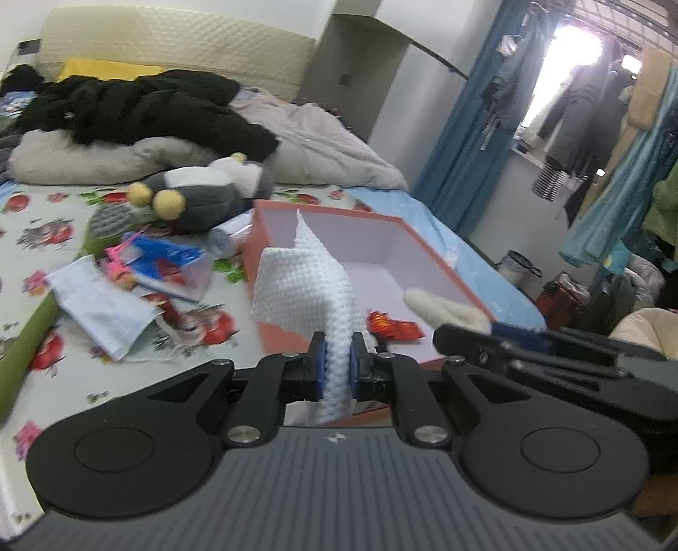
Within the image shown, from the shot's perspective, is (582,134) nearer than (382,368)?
No

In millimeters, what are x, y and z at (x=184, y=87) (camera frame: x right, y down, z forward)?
(-459, -536, 758)

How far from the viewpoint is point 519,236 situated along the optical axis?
217.7 cm

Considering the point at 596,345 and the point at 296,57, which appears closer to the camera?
the point at 596,345

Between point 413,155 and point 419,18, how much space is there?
3.723 ft

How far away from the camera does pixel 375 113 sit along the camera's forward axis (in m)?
2.014

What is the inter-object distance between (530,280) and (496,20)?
2.145 m

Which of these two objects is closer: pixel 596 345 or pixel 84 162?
pixel 596 345

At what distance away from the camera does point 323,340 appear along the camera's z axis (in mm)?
131

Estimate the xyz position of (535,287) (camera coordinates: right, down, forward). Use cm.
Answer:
(149.2, 15.0, 207.4)

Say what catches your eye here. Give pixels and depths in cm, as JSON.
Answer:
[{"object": "white waffle-weave cloth", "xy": [297, 284], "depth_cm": 16.0}, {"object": "face mask", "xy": [102, 305], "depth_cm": 32.4}]

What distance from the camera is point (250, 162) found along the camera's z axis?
0.657 metres

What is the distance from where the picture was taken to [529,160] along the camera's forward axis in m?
2.009

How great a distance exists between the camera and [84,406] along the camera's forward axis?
0.783 feet

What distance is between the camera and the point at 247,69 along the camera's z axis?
1.685 m

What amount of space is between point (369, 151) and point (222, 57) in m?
1.191

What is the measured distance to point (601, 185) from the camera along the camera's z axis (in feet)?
3.111

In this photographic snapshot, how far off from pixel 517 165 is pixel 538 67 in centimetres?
100.9
